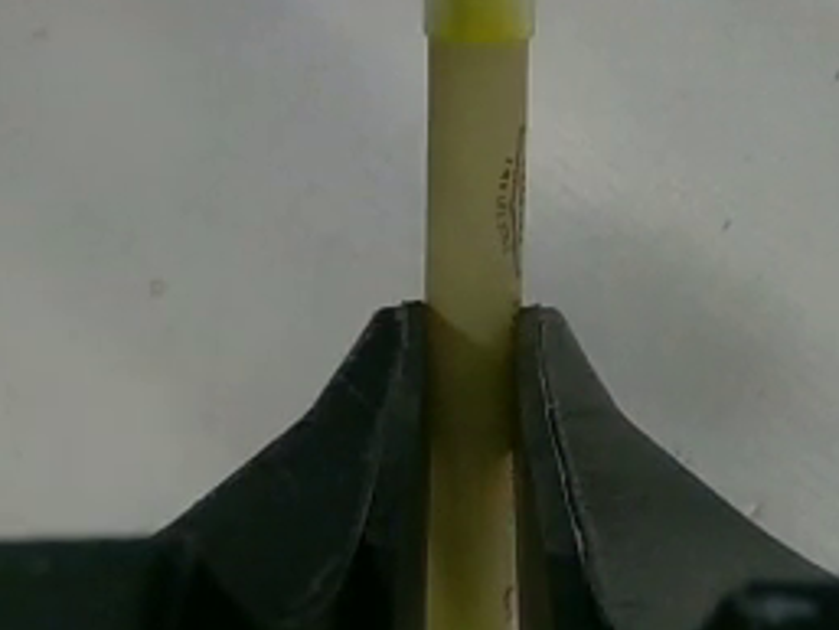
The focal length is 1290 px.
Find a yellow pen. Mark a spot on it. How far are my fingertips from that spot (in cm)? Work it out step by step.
Where the fingertips would meet: at (467, 296), depth ≈ 14.9 cm
Yellow pen: at (474, 187), depth ≈ 13.6 cm
Forward = object depth - fingertip depth = 13.6 - 14.9 = -1.3 cm
Right of the fingertips ≈ 0.1 cm
Down from the fingertips ≈ -1.3 cm
Total distance = √(forward² + right² + down²) = √((-1.3)² + 0.1² + (-1.3)²) = 1.8 cm
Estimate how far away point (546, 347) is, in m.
0.130
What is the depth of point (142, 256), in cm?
34.1
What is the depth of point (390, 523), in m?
0.089
